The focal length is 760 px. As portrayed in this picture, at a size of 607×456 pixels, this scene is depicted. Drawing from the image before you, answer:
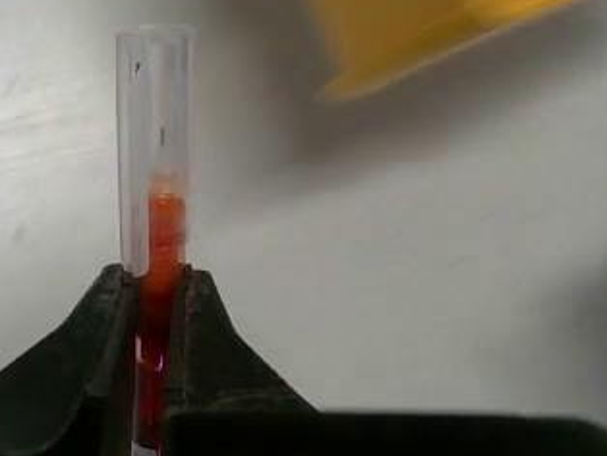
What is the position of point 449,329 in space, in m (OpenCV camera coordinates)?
(0.064, 0.045, 0.358)

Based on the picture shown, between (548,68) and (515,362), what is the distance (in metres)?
0.140

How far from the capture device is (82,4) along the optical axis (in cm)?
29.6

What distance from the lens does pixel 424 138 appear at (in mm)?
355

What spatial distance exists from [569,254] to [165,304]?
0.294 m

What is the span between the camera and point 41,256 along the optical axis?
0.288m

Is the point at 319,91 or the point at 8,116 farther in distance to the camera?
the point at 319,91

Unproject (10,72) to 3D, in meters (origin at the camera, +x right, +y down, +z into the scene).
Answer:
(-0.115, -0.062, 0.285)

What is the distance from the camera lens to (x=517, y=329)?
37.1 centimetres

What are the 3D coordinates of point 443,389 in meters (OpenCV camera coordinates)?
(0.061, 0.072, 0.356)

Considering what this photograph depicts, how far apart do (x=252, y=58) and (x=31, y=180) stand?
107 mm

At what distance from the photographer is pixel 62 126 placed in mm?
293

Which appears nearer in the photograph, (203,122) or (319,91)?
(203,122)

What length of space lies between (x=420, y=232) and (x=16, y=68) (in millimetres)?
189

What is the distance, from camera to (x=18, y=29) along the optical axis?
0.286m

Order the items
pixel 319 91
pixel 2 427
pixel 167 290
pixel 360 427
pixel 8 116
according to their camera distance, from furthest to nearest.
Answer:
pixel 319 91
pixel 8 116
pixel 167 290
pixel 2 427
pixel 360 427

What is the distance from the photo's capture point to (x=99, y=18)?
299mm

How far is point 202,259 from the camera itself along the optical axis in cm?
31.4

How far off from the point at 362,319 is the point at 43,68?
17.3cm

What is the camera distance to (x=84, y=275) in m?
0.295

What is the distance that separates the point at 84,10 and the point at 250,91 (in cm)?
7.7

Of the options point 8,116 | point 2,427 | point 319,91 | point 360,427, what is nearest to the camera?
point 360,427

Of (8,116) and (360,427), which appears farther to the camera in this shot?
(8,116)
